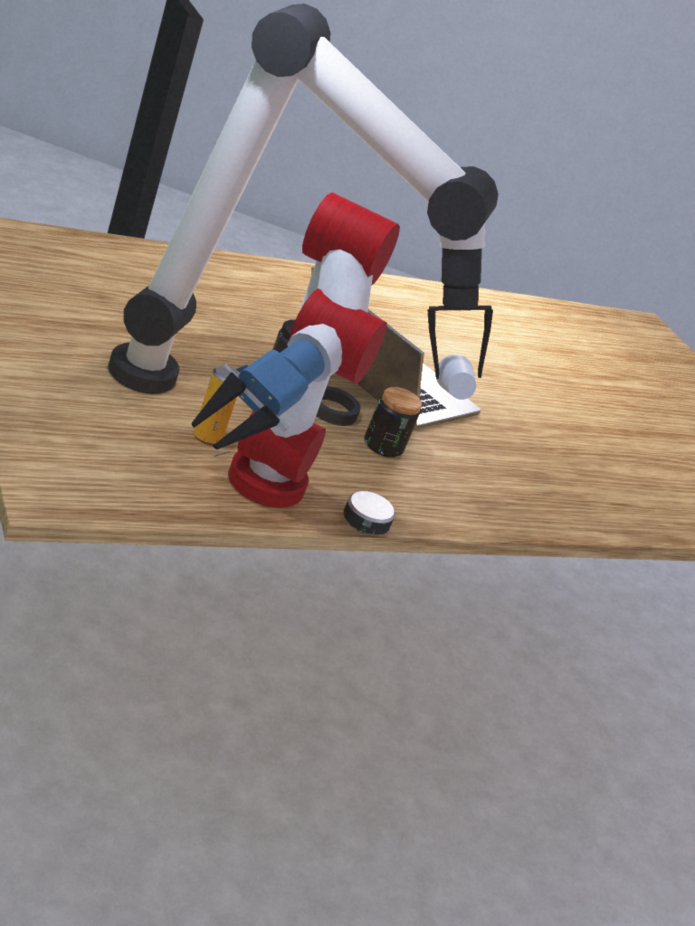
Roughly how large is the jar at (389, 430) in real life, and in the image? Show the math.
Real size ≈ 13.0 cm
Endpoints: (380, 454), (406, 390)
Size in the image = sqrt((406 - 380)^2 + (454 - 390)^2) = 69 px
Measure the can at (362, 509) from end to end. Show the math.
Real size ≈ 8.1 cm
Endpoints: (347, 503), (391, 522)
Size in the image = sqrt((391 - 347)^2 + (522 - 503)^2) = 48 px
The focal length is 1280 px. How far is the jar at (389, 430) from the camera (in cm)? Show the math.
Distance = focal length * real size / size in the image = 1280 * 13.0 / 69 = 241.2 cm
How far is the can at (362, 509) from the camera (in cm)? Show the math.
Distance = focal length * real size / size in the image = 1280 * 8.1 / 48 = 216.0 cm
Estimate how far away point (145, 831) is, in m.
2.568
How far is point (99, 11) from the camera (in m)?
5.019
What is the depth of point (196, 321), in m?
2.585
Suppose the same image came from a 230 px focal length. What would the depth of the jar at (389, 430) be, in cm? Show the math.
Distance = focal length * real size / size in the image = 230 * 13.0 / 69 = 43.3 cm
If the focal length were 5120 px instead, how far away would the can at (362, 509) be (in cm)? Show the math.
Distance = focal length * real size / size in the image = 5120 * 8.1 / 48 = 864.0 cm
